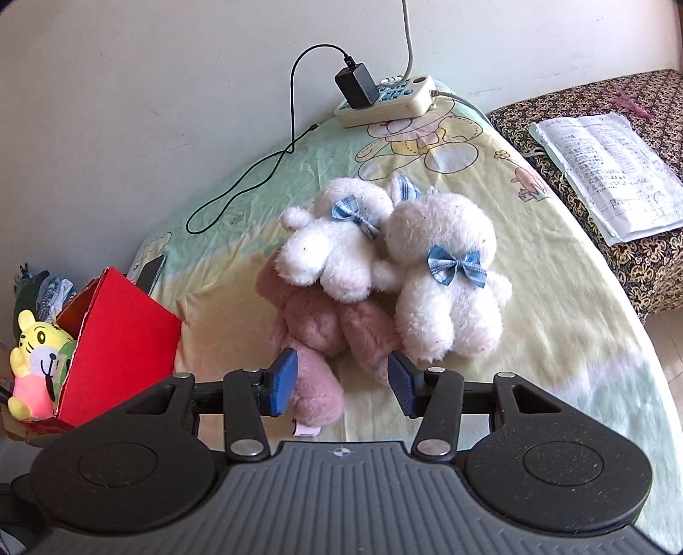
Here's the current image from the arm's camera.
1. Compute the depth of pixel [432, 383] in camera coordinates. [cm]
9.8 cm
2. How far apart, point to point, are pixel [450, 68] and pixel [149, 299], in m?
0.646 m
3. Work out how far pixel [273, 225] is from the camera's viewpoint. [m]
0.416 m
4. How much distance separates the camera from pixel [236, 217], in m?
0.494 m
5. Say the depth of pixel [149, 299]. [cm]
34.6 cm
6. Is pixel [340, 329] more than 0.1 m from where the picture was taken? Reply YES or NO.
YES
